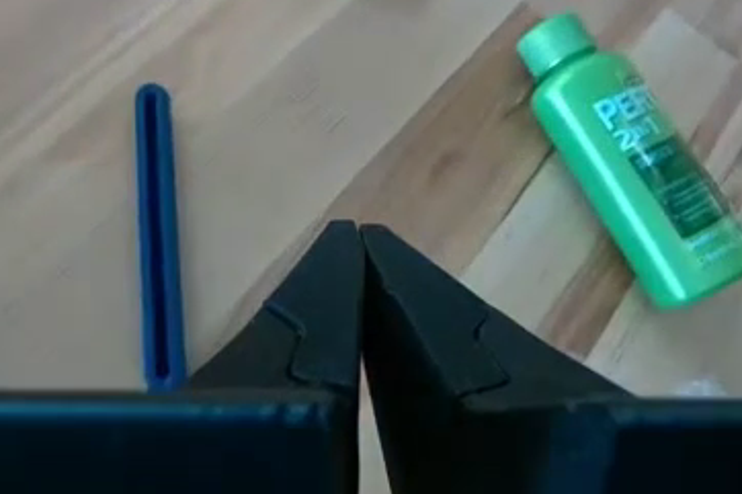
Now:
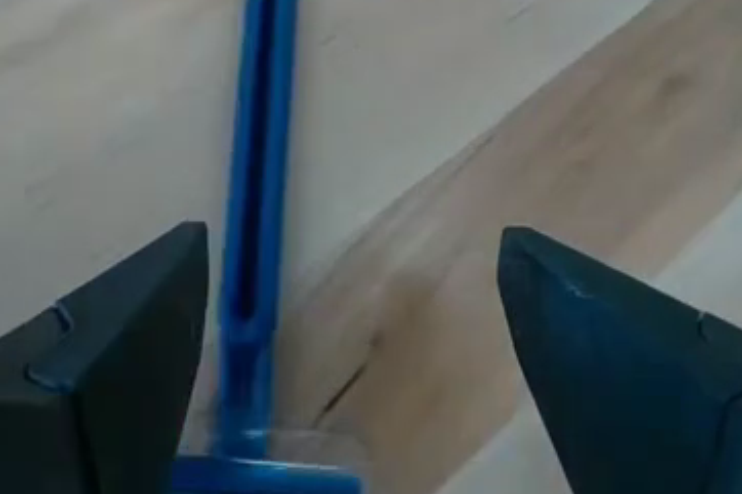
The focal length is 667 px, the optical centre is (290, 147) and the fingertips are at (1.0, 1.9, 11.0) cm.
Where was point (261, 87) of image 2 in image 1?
[154, 212]
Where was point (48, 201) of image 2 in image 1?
[13, 319]
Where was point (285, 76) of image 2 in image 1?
[171, 204]
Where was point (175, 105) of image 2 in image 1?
[95, 236]
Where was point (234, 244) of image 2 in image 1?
[150, 327]
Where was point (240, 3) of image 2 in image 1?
[133, 155]
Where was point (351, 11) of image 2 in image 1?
[215, 146]
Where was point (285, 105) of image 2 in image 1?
[173, 225]
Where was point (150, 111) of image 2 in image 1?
[78, 244]
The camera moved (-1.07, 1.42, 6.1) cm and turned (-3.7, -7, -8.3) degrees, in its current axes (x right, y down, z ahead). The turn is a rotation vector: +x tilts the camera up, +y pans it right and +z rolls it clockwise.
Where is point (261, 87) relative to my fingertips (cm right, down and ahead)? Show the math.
In image 1: (154, 212)
Lens distortion: small
With the camera's turn undone = (154, 212) rotated by (3.7, 7, 8.3) degrees = (233, 154)
Parallax in y = 154 − 87 = 67 px
Pixels from centre = 154 − 147 = 7 px
Depth = (focal length × move down − pixels from centre × move ahead) ÷ parallax = (667 × 1.42 − 7 × 6.1) ÷ 67 = (947.14 − 42.7) ÷ 67 = 904.44 ÷ 67 = 13.5 cm
Right of the camera = (x − centre x) × depth ÷ focal length = (261 − 290) × 13.5 ÷ 667 = -0.6 cm
Down from the camera = (y − centre y) × depth ÷ focal length = (87 − 147) × 13.5 ÷ 667 = -1.2 cm
Offset = (right, down, depth) − fingertips = (-0.6, -1.2, 13.5) − (1.0, 1.9, 11.0) = (-1.6, -3.1, 2.5) cm
Is that point where the fingertips would close? no
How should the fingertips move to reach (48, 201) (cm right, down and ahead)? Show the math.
In image 1: (13, 319)
Lens distortion: small
With the camera's turn undone = (13, 319) rotated by (3.7, 7, 8.3) degrees = (90, 234)
Parallax in x = 90 − 48 = 42 px
Pixels from centre = 90 − 290 = -200 px
Depth = (focal length × move right − pixels from centre × move ahead) ÷ parallax = (667 × (-1.07) − (-200) × 6.1) ÷ 42 = (-713.69 − (-1220)) ÷ 42 = 506.31 ÷ 42 = 12.1 cm
Right of the camera = (x − centre x) × depth ÷ focal length = (48 − 290) × 12.1 ÷ 667 = -4.4 cm
Down from the camera = (y − centre y) × depth ÷ focal length = (201 − 147) × 12.1 ÷ 667 = 1.0 cm
Offset = (right, down, depth) − fingertips = (-4.4, 1.0, 12.1) − (1.0, 1.9, 11.0) = (-5.4, -0.9, 1.1) cm
Is that point where the fingertips would close? no
